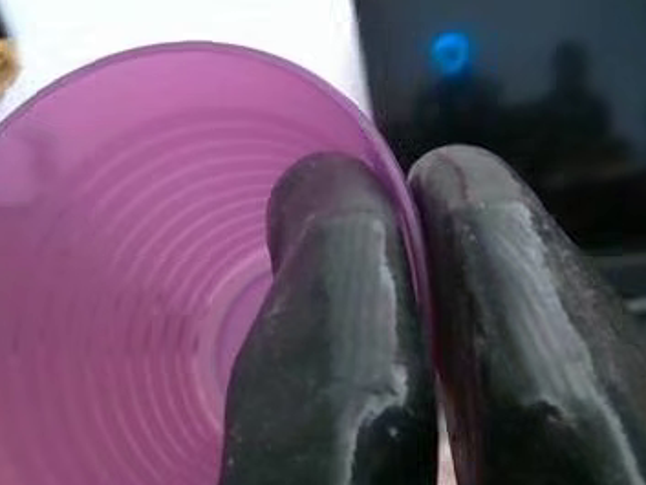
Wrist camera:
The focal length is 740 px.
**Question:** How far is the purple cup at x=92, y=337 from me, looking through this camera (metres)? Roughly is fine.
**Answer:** 0.13 metres

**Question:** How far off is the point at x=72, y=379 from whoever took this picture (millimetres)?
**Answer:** 127 millimetres

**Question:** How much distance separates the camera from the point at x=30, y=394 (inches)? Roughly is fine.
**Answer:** 5 inches

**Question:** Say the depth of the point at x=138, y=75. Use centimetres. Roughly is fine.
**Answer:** 10 centimetres

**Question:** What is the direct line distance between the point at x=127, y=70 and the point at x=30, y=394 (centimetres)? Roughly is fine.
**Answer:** 5 centimetres

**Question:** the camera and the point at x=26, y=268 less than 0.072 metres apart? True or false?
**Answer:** False

